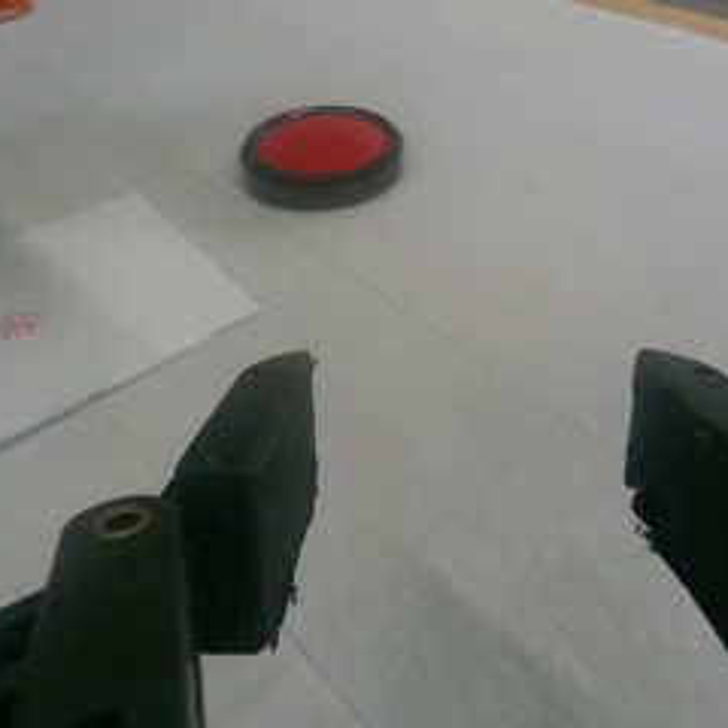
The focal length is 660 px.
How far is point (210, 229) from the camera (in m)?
0.26
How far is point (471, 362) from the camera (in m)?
0.20
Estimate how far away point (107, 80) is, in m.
0.36
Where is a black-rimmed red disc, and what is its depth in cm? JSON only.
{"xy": [323, 150], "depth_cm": 27.6}
